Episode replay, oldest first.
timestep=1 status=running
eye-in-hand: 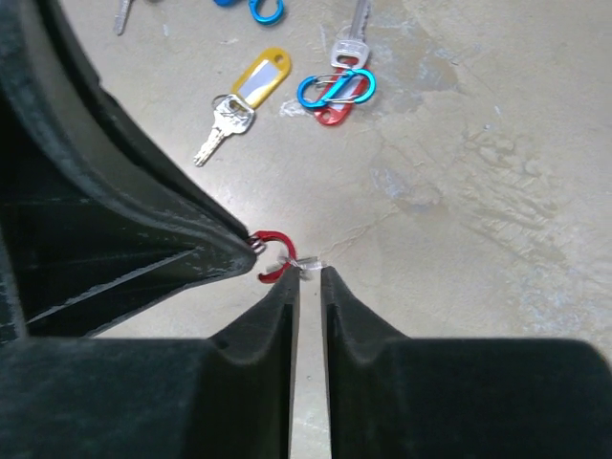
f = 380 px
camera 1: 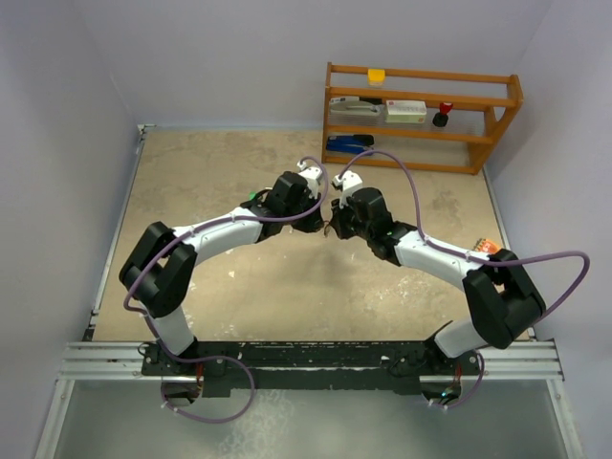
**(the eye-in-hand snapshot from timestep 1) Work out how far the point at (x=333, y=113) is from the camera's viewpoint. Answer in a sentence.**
Measured from the camera, the point at (x=333, y=113) is 24.5 cm away.

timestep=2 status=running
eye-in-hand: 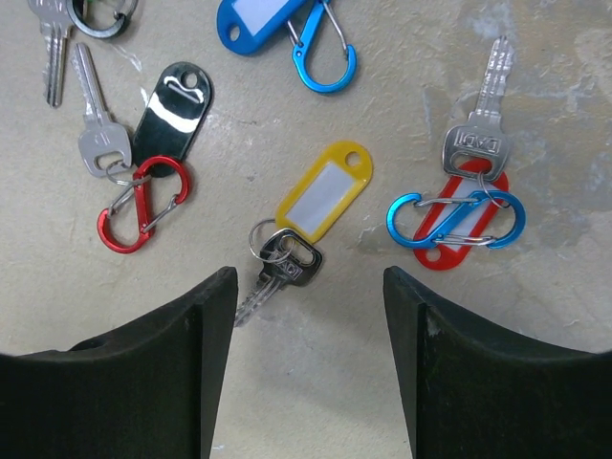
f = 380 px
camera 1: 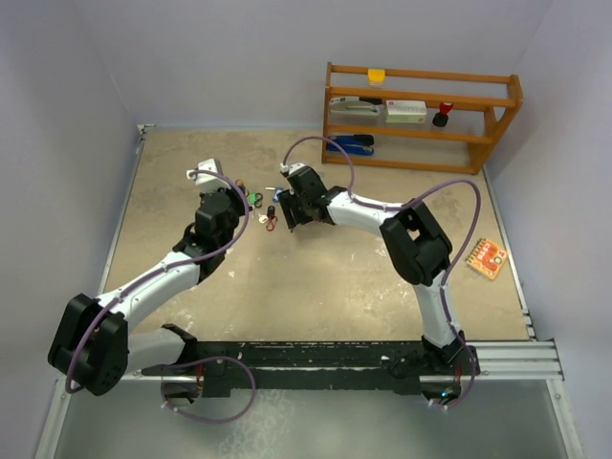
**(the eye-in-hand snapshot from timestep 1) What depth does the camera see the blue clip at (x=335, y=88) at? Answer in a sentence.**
Seen from the camera, the blue clip at (x=335, y=88) lies at a depth of 24.1 cm.

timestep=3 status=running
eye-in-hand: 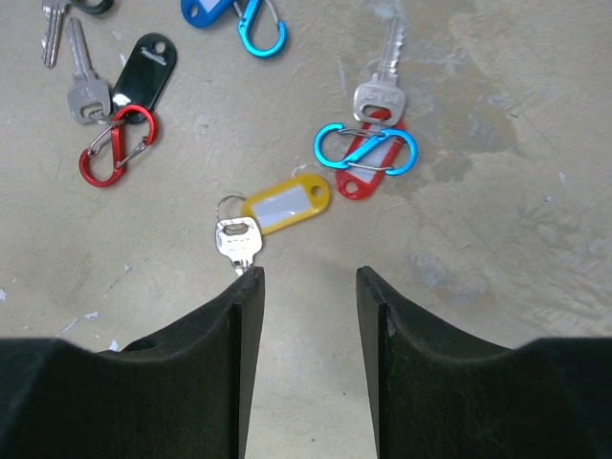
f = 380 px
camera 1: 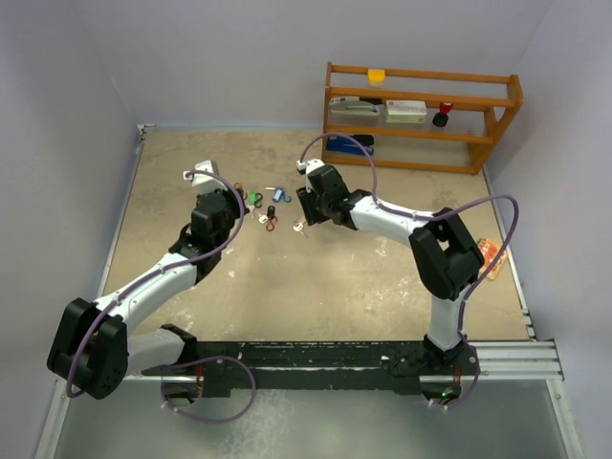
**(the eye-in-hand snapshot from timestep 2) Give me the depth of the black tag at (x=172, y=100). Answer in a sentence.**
The black tag at (x=172, y=100) appears at a camera distance of 15.1 cm.

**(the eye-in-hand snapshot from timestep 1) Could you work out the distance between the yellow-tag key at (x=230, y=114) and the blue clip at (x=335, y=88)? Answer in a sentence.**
The distance separating the yellow-tag key at (x=230, y=114) and the blue clip at (x=335, y=88) is roughly 7.3 cm.

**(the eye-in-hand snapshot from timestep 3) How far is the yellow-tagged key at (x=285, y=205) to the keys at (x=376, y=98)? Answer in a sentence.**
The keys at (x=376, y=98) lie at a distance from the yellow-tagged key at (x=285, y=205) of about 7.1 cm.

